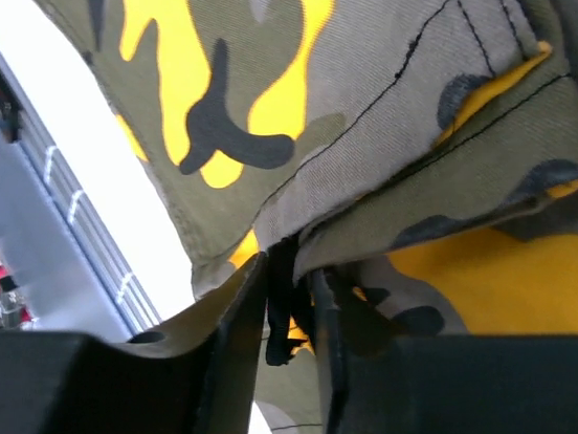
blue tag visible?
No.
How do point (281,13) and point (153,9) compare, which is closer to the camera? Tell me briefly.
Of point (281,13) and point (153,9), the one in front from the camera's view is point (281,13).
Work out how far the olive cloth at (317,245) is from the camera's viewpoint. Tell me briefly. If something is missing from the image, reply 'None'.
Relative to the camera, the olive cloth at (317,245) sits at a depth of 13.4 centimeters.
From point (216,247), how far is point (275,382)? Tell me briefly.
The actual distance between point (216,247) and point (275,382) is close to 7.2 centimeters.
